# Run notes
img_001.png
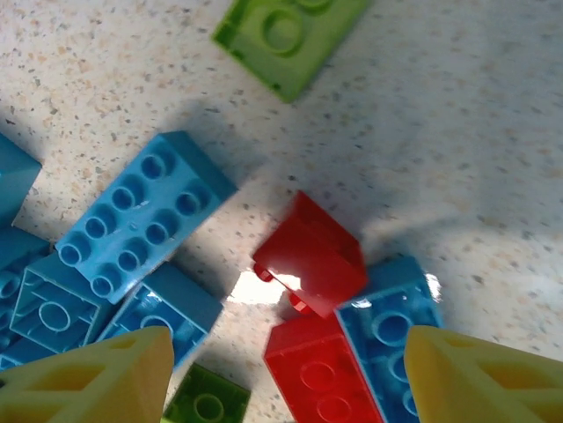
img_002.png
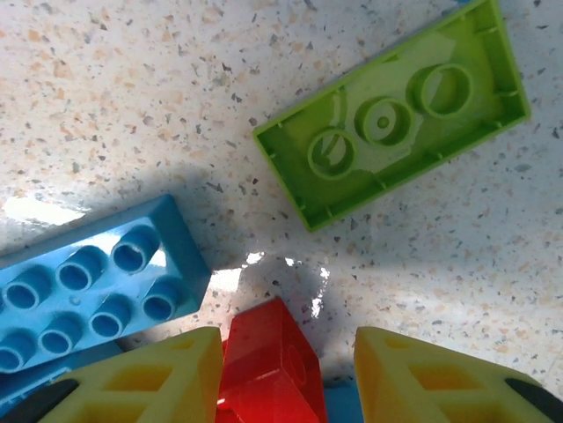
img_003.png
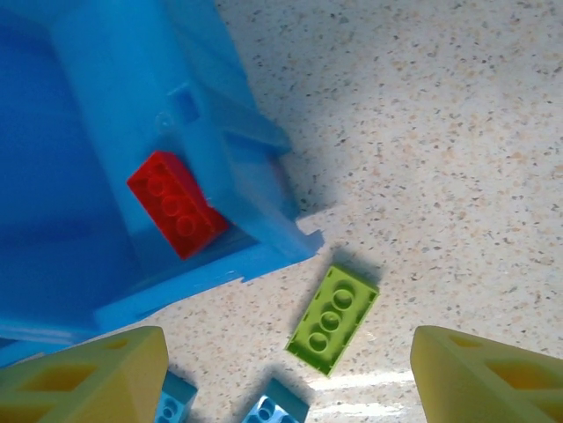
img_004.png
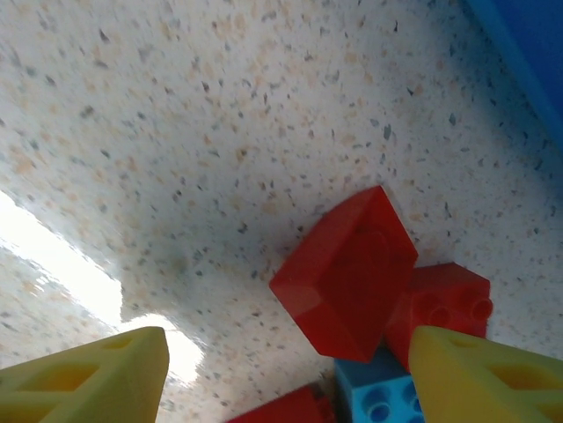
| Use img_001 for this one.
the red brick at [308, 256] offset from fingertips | Right 1 cm, then up 2 cm, then forward 2 cm. |
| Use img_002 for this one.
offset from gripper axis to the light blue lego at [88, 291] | Left 6 cm, then up 1 cm. |
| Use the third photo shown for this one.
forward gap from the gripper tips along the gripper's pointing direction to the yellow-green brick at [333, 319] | 9 cm. |
